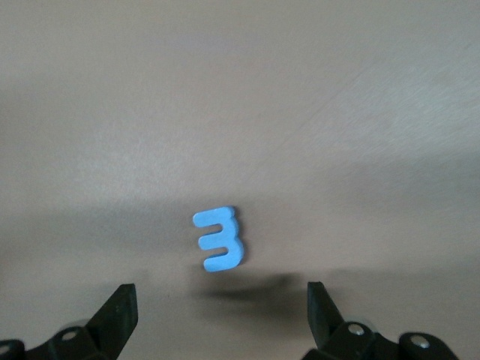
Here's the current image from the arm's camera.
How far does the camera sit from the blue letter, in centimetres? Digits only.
17.7

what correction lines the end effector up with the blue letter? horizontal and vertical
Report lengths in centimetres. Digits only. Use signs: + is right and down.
[-0.2, -2.2]

